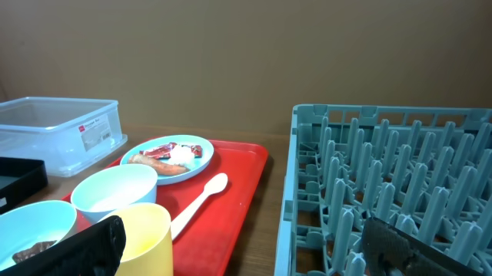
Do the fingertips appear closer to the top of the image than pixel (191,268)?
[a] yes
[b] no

[a] yes

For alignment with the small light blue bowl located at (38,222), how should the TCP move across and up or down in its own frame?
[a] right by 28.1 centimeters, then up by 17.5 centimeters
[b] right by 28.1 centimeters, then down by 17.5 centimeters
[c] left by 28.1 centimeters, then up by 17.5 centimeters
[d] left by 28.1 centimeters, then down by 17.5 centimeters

[d] left by 28.1 centimeters, then down by 17.5 centimeters

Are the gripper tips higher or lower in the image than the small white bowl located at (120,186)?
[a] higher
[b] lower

[b] lower

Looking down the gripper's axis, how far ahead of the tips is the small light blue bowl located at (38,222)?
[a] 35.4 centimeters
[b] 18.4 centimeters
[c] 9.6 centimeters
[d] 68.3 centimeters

[b] 18.4 centimeters

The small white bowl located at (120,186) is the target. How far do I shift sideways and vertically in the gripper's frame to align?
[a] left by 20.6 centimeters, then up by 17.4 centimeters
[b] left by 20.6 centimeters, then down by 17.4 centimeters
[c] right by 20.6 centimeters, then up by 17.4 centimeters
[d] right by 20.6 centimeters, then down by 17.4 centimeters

[b] left by 20.6 centimeters, then down by 17.4 centimeters

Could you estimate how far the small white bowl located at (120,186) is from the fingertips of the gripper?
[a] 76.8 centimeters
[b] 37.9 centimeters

[b] 37.9 centimeters

